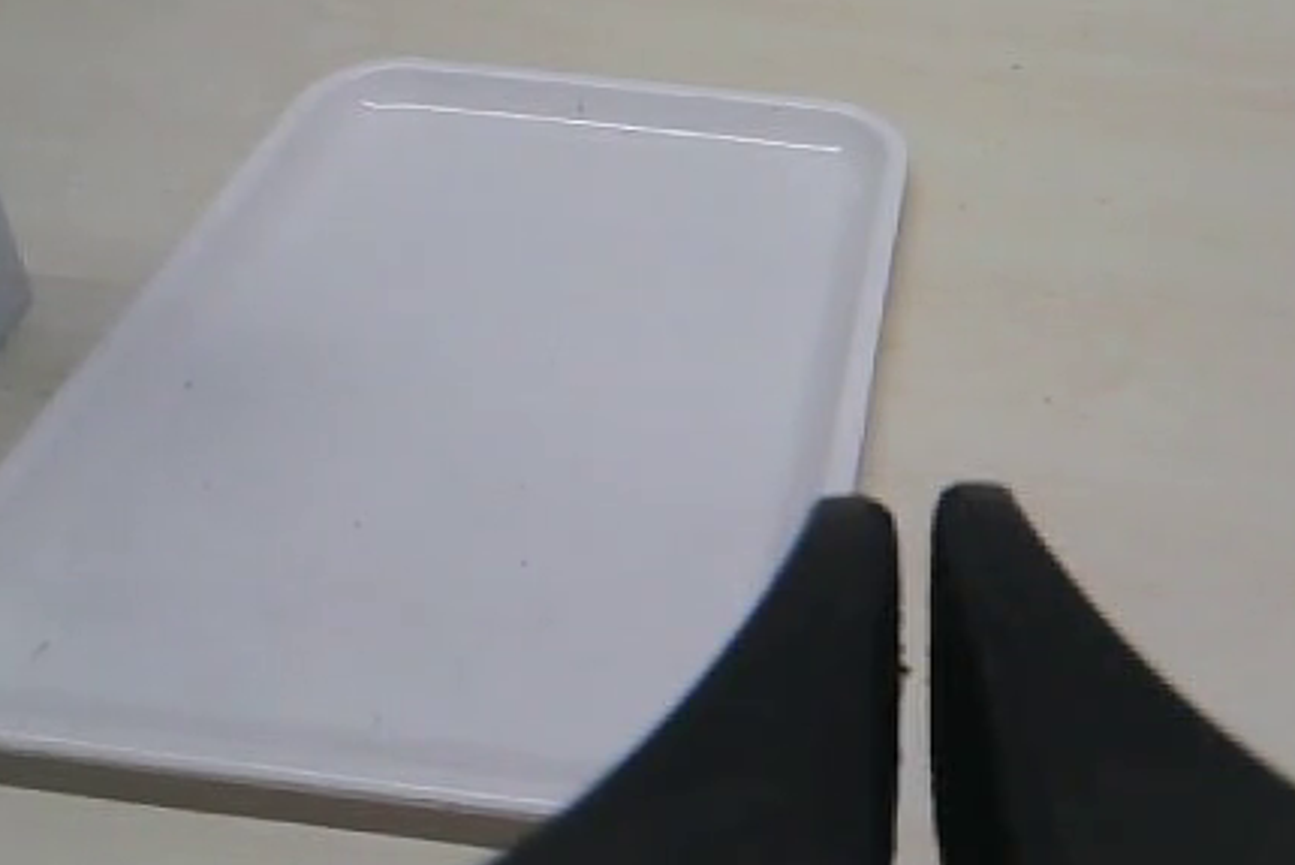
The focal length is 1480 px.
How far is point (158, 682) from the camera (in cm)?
32.9
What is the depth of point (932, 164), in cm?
50.6
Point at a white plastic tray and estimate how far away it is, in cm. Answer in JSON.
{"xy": [459, 435], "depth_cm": 39.3}
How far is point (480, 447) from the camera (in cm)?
39.0
